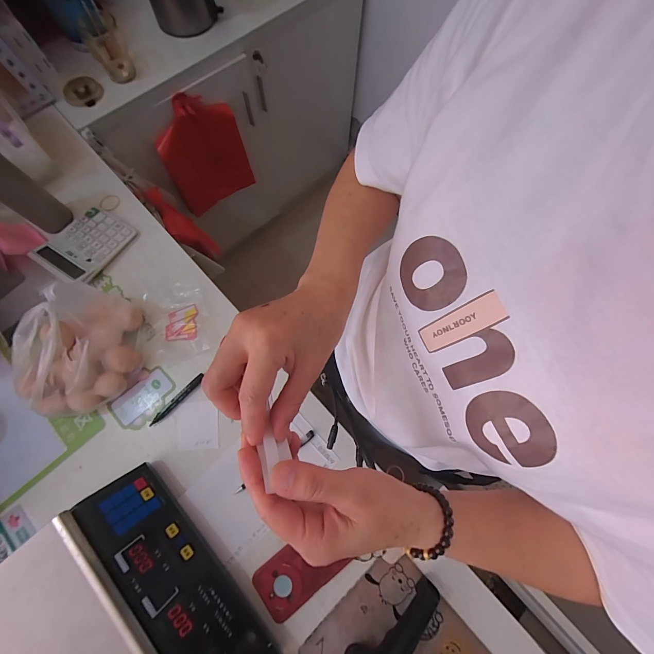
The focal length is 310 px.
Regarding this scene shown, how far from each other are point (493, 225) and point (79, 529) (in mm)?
578

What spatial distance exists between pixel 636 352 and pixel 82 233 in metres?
0.807

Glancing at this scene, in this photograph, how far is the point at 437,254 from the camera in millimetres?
199

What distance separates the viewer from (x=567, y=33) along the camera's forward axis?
5.49 inches

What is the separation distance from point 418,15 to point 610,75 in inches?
58.75

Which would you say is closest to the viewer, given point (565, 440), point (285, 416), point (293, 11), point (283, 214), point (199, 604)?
point (565, 440)

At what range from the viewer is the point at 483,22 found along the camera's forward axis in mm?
176

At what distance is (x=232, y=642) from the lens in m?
0.418

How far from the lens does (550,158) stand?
0.153m

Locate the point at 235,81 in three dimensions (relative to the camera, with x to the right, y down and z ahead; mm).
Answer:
(-254, -677, 859)

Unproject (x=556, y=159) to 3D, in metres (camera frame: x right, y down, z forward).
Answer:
(0.111, -0.081, 0.151)

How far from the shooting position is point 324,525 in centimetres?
19.3

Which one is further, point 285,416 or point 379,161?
point 379,161

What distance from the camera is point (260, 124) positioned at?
3.359 ft

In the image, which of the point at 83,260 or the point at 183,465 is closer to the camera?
the point at 183,465

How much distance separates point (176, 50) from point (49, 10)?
24.9 centimetres

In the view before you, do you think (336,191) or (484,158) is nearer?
(484,158)

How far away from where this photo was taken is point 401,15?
1133 mm

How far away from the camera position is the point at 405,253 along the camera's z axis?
8.57 inches

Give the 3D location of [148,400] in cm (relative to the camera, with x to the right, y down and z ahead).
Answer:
(-31.8, 13.0, 55.3)

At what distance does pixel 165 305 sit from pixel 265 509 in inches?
20.03

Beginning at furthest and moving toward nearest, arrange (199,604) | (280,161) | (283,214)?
(283,214)
(280,161)
(199,604)
